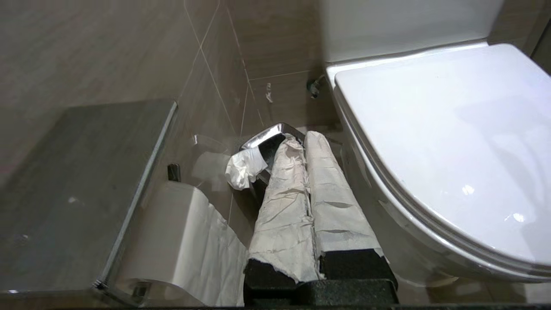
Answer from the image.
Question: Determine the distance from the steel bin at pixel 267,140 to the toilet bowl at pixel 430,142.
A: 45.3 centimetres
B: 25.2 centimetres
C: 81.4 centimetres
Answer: A

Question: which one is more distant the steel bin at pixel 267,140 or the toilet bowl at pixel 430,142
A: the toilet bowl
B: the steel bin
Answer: B

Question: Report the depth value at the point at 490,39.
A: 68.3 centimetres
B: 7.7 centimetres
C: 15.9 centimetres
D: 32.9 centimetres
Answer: A

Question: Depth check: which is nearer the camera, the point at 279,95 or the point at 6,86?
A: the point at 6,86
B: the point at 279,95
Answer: A

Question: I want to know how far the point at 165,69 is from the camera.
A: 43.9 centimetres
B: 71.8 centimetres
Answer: A

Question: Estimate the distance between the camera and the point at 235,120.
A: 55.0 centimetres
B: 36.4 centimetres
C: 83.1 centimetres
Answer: C

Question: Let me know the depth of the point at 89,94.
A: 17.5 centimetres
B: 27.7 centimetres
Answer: B

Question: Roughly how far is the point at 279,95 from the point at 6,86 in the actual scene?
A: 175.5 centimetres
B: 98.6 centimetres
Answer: B

